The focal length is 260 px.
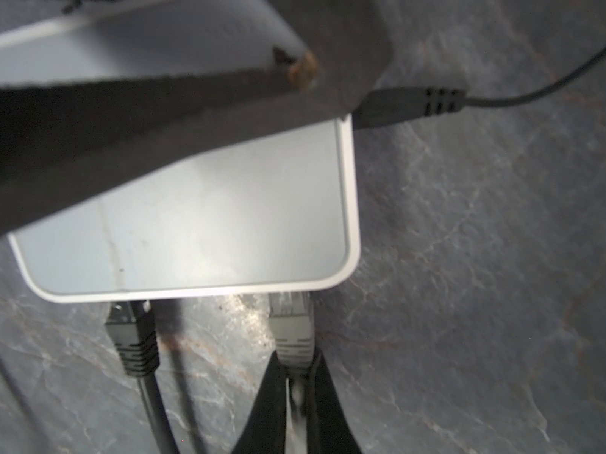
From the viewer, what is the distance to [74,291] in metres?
0.079

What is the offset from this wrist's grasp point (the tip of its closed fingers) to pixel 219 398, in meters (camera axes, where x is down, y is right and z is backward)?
(0.021, -0.031, -0.014)

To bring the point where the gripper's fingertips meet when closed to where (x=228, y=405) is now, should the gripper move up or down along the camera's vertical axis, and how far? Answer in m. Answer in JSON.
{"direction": "down", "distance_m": 0.024}

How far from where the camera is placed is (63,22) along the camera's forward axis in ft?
0.201

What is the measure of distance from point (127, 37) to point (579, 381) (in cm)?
16.6

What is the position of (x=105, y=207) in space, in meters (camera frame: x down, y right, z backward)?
(-0.005, -0.057, -0.071)

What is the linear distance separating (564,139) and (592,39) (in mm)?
23

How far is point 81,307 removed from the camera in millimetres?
106

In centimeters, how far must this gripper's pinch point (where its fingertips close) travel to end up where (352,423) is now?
3.6

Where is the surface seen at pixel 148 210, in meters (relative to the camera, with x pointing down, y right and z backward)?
(-0.004, -0.043, -0.069)

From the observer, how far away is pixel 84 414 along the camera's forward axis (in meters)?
0.123

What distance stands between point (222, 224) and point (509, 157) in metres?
0.083

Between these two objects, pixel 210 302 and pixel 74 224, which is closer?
pixel 74 224

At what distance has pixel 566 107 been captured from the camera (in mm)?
70

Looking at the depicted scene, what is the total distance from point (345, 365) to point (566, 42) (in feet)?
0.365

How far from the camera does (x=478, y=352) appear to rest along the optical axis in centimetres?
9.1

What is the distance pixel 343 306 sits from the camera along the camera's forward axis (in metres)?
0.092

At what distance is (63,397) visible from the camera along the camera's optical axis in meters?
0.121

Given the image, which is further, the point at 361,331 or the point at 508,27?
the point at 361,331

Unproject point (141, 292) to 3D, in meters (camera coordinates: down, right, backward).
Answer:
(0.019, -0.050, -0.077)

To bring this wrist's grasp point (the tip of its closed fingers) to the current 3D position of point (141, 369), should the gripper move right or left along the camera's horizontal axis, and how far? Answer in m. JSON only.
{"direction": "left", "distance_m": 0.056}

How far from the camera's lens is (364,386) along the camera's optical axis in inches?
3.93

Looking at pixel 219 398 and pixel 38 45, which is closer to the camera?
pixel 38 45

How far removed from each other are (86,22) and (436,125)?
0.096 metres
